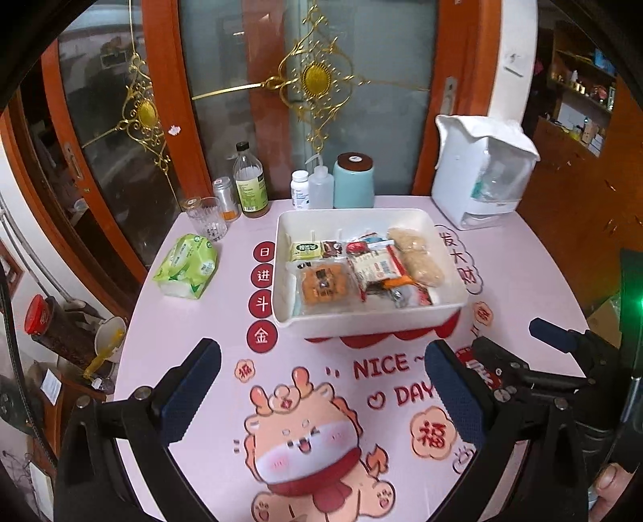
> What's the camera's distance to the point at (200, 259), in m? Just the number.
0.485
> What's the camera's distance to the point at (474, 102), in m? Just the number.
0.451
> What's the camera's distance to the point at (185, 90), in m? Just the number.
0.399
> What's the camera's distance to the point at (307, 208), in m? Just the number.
0.623
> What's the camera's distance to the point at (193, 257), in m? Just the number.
0.478
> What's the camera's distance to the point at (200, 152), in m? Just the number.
0.535
